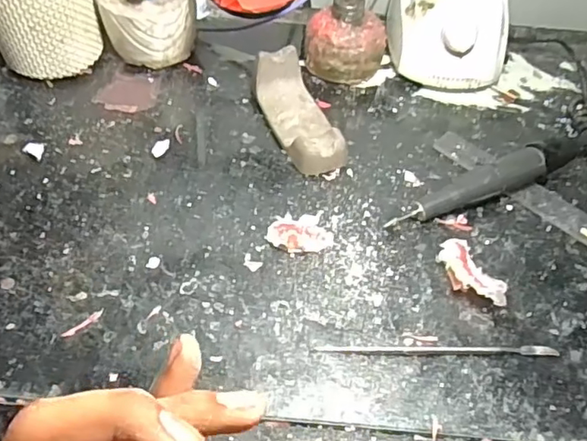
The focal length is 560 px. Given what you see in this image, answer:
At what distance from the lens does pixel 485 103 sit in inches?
20.71

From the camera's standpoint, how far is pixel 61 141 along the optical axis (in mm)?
472

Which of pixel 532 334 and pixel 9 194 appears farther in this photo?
pixel 9 194

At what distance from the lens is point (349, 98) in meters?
0.526

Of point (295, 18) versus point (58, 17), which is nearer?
point (58, 17)

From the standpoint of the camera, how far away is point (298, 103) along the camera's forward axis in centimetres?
50.3

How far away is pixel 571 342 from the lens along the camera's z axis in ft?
1.231

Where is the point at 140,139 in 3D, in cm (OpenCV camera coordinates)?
(-12.8, -6.8, 47.7)

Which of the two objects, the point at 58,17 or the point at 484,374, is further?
the point at 58,17

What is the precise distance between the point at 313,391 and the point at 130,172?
0.745ft

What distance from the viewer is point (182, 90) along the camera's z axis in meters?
0.520

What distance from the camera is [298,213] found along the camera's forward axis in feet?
1.426

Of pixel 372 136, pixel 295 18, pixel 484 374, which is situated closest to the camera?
pixel 484 374

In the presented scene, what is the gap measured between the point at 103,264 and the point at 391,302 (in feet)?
0.663

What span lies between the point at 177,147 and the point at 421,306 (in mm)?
236

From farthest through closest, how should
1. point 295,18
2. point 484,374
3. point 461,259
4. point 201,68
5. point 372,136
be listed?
point 295,18
point 201,68
point 372,136
point 461,259
point 484,374

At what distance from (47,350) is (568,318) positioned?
1.132 ft

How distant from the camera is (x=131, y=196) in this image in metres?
0.440

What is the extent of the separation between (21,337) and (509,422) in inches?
12.10

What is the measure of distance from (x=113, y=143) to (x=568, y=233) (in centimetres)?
37.2

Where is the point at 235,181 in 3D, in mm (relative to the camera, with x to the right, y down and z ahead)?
(-47, -32, 454)

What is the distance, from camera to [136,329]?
1.223ft

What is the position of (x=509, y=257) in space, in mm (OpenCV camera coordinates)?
(160, 27, 416)
